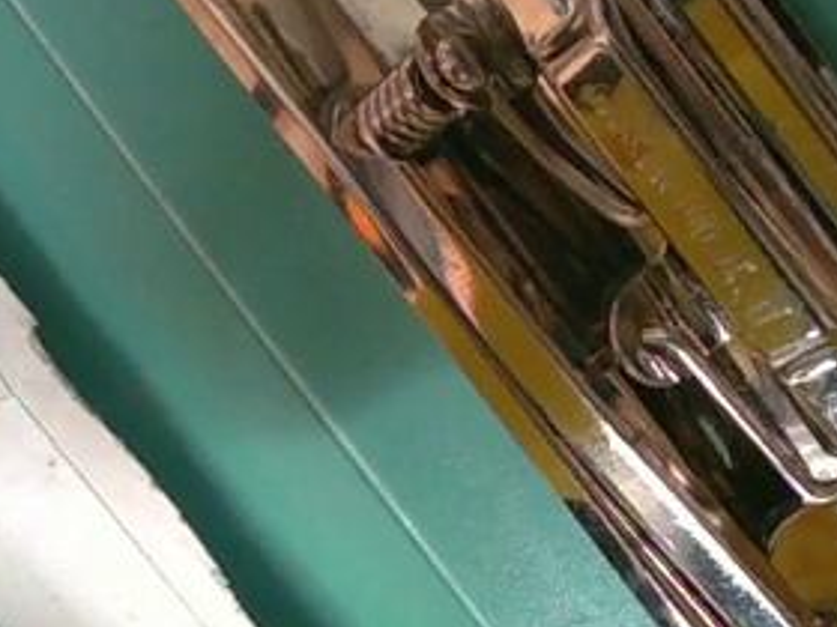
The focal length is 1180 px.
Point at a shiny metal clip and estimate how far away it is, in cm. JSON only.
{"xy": [626, 165], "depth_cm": 8.4}
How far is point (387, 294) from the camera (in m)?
0.102
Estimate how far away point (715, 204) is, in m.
0.083
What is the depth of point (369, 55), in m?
0.090
